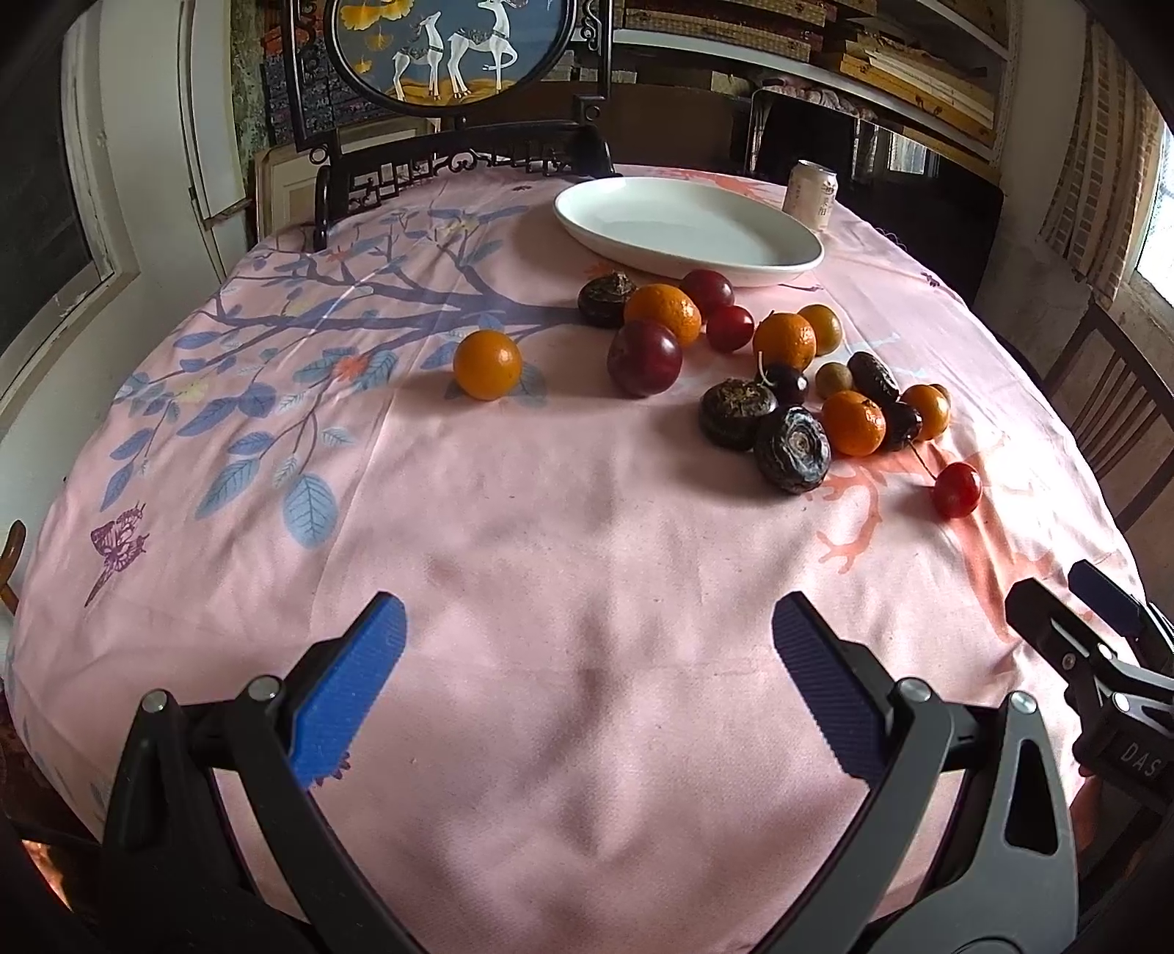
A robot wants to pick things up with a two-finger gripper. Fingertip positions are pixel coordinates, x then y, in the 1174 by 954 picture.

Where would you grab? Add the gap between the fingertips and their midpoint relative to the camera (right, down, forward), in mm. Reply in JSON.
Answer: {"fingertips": [[686, 398], [828, 502]], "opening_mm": 90, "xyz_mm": [81, -9, 208]}

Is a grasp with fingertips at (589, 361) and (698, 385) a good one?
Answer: Yes

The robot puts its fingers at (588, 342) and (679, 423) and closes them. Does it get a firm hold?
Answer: Yes

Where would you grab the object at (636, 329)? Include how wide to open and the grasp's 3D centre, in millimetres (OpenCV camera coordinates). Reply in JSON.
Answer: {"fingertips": [[586, 365], [699, 385]], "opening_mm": 62, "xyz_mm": [30, -49, 239]}

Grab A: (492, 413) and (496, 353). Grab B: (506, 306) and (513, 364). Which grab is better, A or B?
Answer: A

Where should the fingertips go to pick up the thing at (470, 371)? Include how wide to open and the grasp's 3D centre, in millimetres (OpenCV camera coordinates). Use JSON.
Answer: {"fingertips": [[440, 385], [539, 376]], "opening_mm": 52, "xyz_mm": [-52, -45, 231]}

